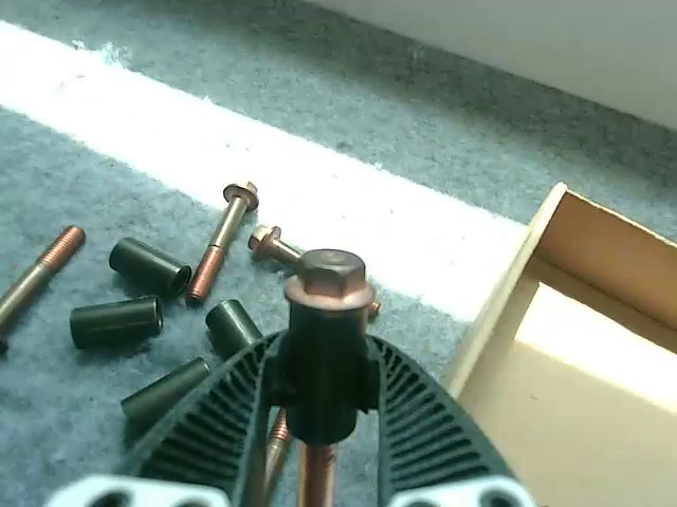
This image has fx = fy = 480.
<question>Find the distance between the box seen at (620,265) and the camera. [cm] Number only.</question>
<answer>25.5</answer>
<question>Tell me how far into the scene the spot at pixel (75,203) sits, measured from the camera. [cm] Number only.</question>
<answer>25.4</answer>
<question>What distance is the spot at pixel (246,238) from the camera at? [cm] Number only.</question>
<answer>25.7</answer>
